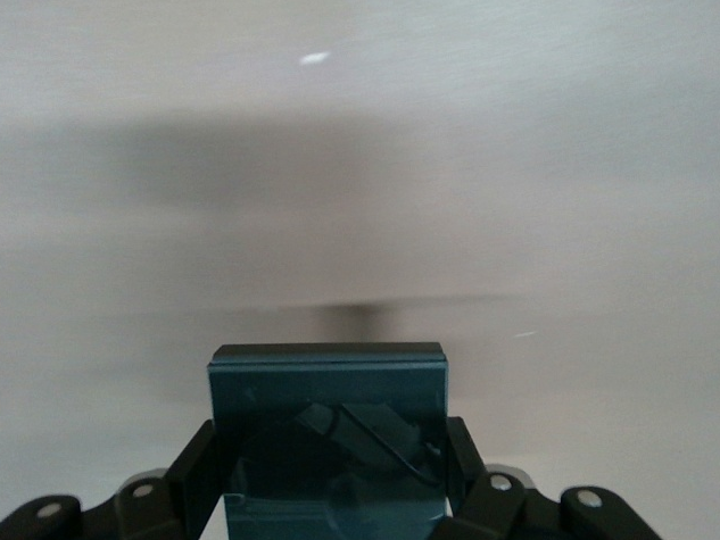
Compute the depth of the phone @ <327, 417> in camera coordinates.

Roughly 5.0 inches

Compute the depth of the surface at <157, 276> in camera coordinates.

Roughly 7.1 inches

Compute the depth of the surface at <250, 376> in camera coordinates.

Roughly 5.0 inches

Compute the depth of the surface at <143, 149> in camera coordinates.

Roughly 6.4 inches

